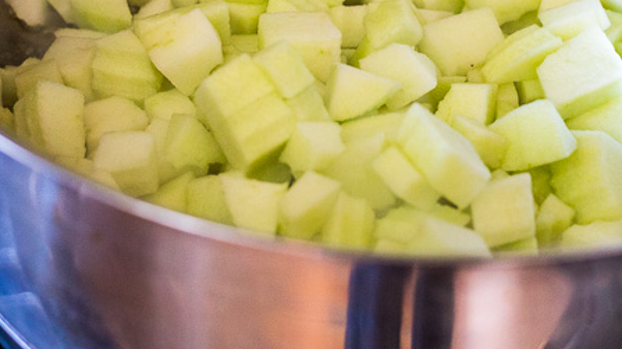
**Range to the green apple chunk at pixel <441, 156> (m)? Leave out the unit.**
0.290

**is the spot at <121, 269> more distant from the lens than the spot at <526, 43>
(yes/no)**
no

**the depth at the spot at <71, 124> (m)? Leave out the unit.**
0.319

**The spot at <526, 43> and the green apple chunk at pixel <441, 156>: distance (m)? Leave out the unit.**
0.063

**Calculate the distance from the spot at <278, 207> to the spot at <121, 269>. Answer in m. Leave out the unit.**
0.048

